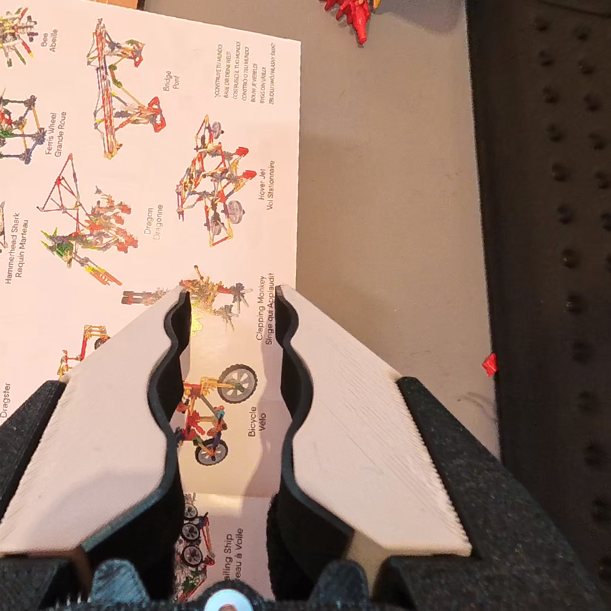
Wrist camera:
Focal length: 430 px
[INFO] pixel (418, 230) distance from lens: 0.22 metres
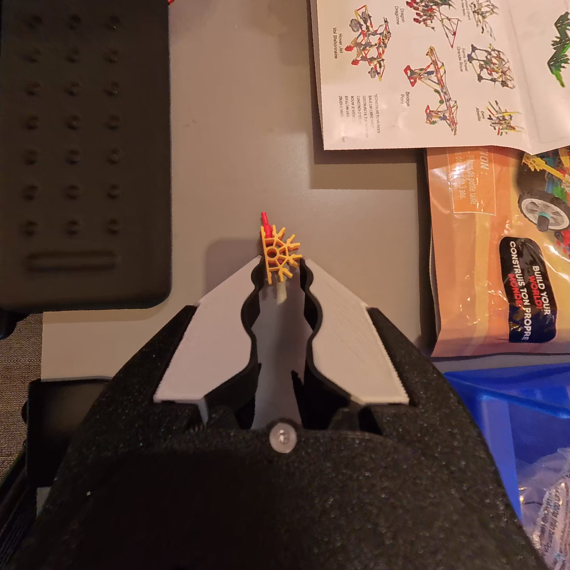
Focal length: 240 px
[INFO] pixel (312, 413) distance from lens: 0.16 metres
